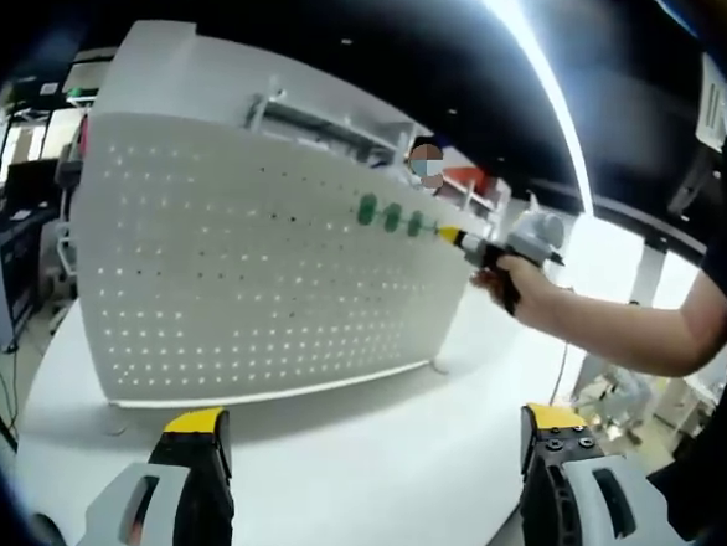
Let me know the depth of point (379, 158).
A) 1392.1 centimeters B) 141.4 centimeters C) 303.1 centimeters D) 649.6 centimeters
C
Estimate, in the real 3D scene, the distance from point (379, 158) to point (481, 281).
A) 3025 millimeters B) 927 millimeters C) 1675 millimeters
A
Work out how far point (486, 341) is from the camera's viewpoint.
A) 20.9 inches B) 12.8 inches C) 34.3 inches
C
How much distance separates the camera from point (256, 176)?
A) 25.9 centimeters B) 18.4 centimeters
A
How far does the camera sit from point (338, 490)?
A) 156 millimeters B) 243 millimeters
B
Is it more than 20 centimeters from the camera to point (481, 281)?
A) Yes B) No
A
